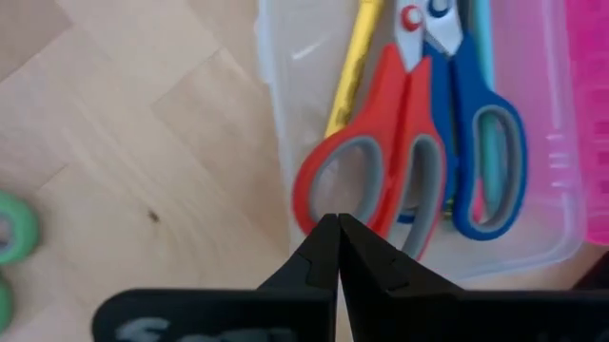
Prompt: Nearer to camera: point column 399, row 191, or point column 508, row 161?
Response: Point column 399, row 191.

Prompt: Depth to point column 150, row 65, please.
Response: 5.8 inches.

Prompt: What's the range from the camera to the red scissors near column 382, row 151?
Response: 5.2 inches.

